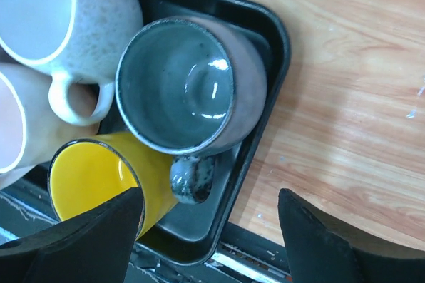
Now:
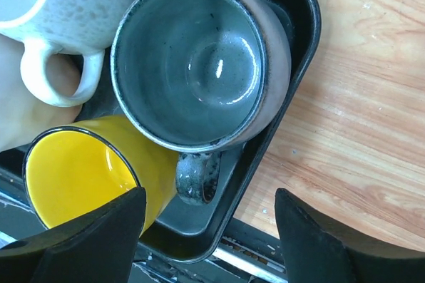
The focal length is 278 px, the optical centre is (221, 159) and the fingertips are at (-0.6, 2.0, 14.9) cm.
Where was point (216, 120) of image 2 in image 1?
[210, 133]
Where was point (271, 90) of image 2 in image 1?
[240, 99]
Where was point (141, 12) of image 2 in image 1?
[138, 45]
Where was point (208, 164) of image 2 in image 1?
[202, 170]
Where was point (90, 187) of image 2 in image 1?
[104, 194]
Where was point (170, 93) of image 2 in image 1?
[169, 111]
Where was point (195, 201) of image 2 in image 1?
[187, 199]
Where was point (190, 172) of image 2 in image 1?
[181, 173]
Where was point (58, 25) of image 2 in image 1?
[77, 60]
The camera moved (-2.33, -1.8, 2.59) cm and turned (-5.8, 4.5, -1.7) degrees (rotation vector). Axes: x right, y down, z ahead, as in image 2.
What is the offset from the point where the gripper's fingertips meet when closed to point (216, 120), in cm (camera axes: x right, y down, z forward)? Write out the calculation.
Same point in image 1: (210, 133)
Lens distortion: small
Without the rotation = (210, 133) rotated by (5.8, -4.5, 1.7) degrees = (189, 103)
Parallax in x = 189 − 216 = -27 px
Pixels from centre = 189 − 221 = -32 px
Depth = (focal length × move right − pixels from centre × move ahead) / parallax = (278 × (-2.33) − (-32) × 2.59) / (-27) = (-647.74 − (-82.88)) / (-27) = -564.86 / (-27) = 20.9 cm
Right of the camera = (x − centre x) × depth / focal length = (216 − 221) × 20.9 / 278 = -0.4 cm
Down from the camera = (y − centre y) × depth / focal length = (120 − 159) × 20.9 / 278 = -2.9 cm
Offset = (right, down, depth) − fingertips = (-0.4, -2.9, 20.9) − (-0.6, 2.0, 14.9) = (0.2, -4.9, 6.0) cm
Would the fingertips close on that exact spot? no
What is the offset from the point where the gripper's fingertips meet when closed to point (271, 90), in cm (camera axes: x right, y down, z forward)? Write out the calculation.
Same point in image 1: (240, 99)
Lens distortion: small
Without the rotation = (240, 99) rotated by (5.8, -4.5, 1.7) degrees = (221, 69)
Parallax in x = 221 − 271 = -50 px
Pixels from centre = 221 − 221 = 0 px
Depth = (focal length × move right − pixels from centre × move ahead) / parallax = (278 × (-2.33) − 0 × 2.59) / (-50) = (-647.74 − 0) / (-50) = -647.74 / (-50) = 13.0 cm
Right of the camera = (x − centre x) × depth / focal length = (271 − 221) × 13.0 / 278 = 2.3 cm
Down from the camera = (y − centre y) × depth / focal length = (90 − 159) × 13.0 / 278 = -3.2 cm
Offset = (right, down, depth) − fingertips = (2.3, -3.2, 13.0) − (-0.6, 2.0, 14.9) = (2.9, -5.2, -1.9) cm
Would the fingertips close on that exact spot? no
